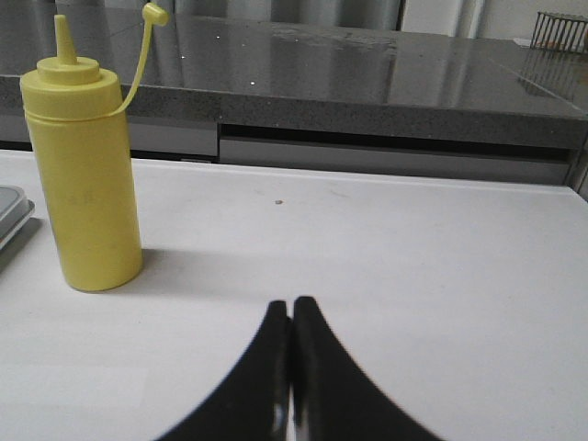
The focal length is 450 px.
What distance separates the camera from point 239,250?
0.430 m

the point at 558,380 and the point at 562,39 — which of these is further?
the point at 562,39

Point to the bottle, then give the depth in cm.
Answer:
(84, 171), 30.5 cm

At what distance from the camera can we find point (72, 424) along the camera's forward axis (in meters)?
0.265

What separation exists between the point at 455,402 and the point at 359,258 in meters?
0.161

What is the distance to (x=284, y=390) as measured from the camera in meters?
0.078

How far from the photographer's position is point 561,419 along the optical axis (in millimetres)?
292

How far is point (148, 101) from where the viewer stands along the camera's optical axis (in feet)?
1.791

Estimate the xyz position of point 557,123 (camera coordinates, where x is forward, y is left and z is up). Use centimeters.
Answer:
(55.2, -32.1, 10.4)

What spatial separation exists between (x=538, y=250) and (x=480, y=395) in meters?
0.220

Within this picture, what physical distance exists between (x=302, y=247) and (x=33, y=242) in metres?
0.246

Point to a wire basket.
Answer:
(559, 31)

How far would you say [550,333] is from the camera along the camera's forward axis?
0.360m

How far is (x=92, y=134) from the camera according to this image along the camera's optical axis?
298 mm

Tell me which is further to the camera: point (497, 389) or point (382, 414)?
point (497, 389)

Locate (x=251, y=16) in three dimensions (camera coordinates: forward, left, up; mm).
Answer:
(1093, 96, 463)

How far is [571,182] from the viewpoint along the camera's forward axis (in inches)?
23.51

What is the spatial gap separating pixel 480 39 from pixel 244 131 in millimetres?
723

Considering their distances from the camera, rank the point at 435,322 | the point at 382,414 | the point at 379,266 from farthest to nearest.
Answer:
the point at 379,266 > the point at 435,322 > the point at 382,414
